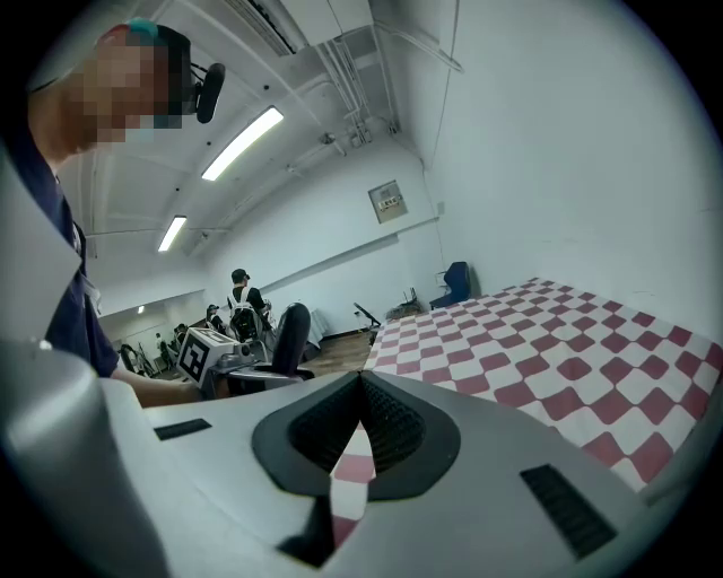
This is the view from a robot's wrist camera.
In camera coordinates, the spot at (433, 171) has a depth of 1.86 meters.
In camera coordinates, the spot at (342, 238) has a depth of 2.66 meters.
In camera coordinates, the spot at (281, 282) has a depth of 3.16 meters.
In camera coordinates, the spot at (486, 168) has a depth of 0.85 meters.
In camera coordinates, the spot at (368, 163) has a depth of 2.31 meters.
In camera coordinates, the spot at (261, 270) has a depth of 3.15 meters.
